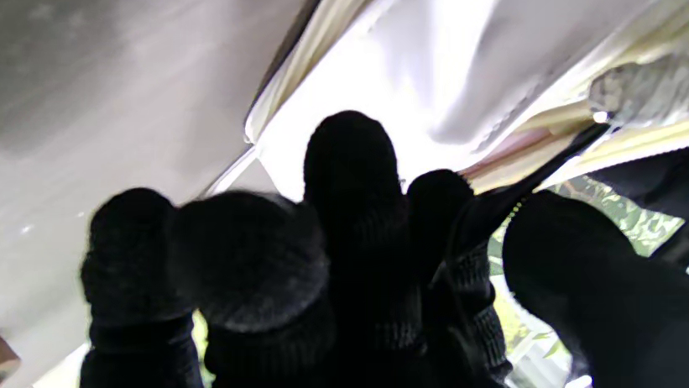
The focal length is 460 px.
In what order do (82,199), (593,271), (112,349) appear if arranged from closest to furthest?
(593,271), (112,349), (82,199)

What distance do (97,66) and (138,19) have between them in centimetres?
1.3

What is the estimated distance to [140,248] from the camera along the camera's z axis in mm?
82

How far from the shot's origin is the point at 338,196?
3.29 inches

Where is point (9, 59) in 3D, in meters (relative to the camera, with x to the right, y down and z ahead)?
(-0.053, -0.021, 0.074)

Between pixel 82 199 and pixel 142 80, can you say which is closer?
pixel 142 80

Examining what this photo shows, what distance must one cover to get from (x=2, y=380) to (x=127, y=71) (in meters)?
0.230

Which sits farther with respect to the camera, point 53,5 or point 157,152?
point 157,152

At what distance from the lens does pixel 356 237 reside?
8.2cm

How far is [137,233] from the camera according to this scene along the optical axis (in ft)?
0.269

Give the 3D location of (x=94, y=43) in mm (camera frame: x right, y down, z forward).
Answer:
(-46, -28, 86)

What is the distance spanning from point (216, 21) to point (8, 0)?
50 millimetres

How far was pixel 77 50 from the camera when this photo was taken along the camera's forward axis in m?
0.085

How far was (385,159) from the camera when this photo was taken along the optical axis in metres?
0.088

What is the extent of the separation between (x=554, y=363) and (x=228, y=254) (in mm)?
861

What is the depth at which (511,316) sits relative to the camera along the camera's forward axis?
30.18 inches

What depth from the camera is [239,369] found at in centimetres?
6.9

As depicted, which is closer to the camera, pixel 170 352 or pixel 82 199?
pixel 170 352

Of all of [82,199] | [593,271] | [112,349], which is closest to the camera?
[593,271]

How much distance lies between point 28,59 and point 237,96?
0.300 ft

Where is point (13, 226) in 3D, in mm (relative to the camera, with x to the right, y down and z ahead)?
(-93, 9, 128)

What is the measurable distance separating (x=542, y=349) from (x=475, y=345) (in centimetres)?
77.8

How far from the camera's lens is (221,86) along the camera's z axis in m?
0.149
